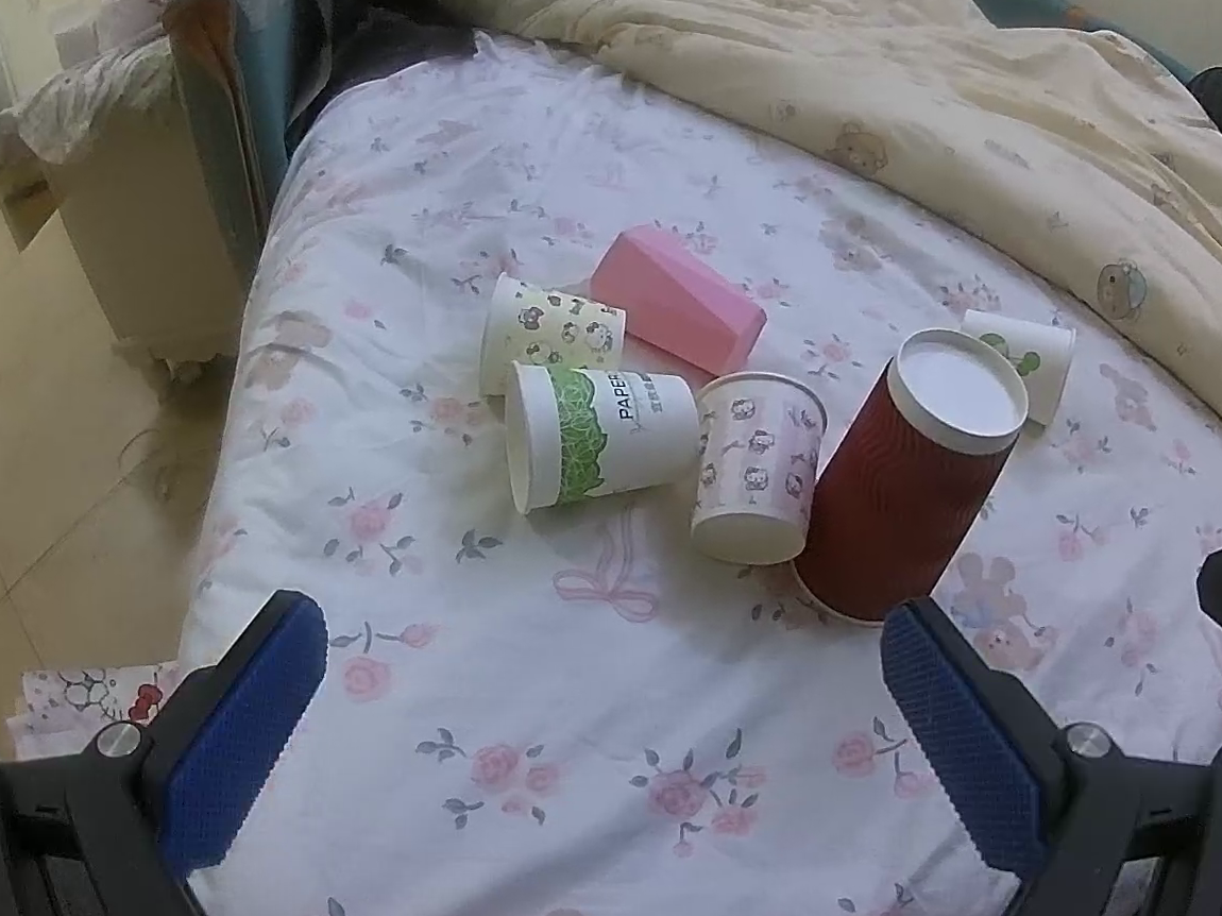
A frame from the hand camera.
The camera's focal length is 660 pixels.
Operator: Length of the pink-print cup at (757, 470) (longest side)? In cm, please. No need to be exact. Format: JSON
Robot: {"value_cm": 9}
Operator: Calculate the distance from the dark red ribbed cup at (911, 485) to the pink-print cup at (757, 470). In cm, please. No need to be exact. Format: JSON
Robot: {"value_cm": 7}
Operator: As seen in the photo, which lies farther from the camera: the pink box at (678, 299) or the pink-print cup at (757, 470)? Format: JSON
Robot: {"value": "pink box"}
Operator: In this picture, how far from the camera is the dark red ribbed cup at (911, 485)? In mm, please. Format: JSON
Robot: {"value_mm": 229}
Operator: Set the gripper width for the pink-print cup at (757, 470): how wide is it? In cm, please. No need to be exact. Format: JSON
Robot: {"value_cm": 5}
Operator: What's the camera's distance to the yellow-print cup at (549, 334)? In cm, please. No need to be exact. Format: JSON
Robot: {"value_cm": 33}
